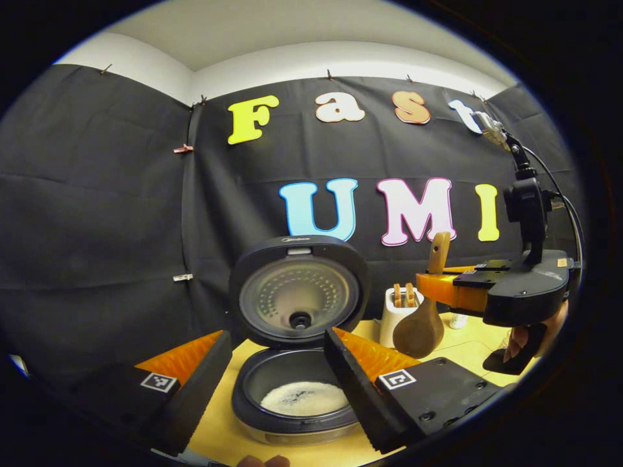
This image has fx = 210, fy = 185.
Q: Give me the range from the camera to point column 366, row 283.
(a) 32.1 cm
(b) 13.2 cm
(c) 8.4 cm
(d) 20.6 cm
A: a
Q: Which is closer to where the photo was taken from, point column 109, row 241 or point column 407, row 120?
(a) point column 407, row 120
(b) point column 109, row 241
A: b
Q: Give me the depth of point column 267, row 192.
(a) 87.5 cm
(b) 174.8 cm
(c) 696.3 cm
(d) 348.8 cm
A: a
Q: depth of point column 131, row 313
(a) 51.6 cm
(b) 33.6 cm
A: a
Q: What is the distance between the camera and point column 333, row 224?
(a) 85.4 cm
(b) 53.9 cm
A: a
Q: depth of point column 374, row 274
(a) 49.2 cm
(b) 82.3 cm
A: b
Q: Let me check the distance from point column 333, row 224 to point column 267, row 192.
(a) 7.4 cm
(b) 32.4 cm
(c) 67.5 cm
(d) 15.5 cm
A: b
